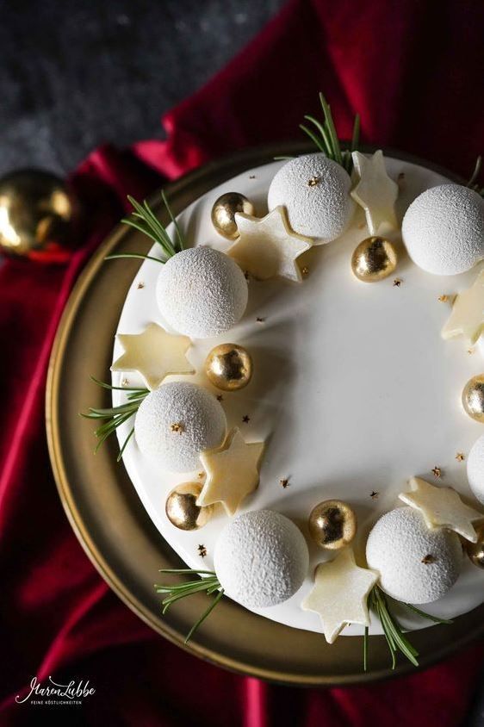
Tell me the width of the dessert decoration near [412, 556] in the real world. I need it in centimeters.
4.1 cm wide.
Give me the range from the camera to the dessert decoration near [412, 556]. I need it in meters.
It's 0.456 m away.
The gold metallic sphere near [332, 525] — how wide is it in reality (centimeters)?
Best guess: 2.1 cm.
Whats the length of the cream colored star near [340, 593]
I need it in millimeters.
I'd guess 41 mm.
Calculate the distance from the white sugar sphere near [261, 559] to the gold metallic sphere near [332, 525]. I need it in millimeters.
Roughly 37 mm in a straight line.
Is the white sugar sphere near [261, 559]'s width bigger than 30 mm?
yes
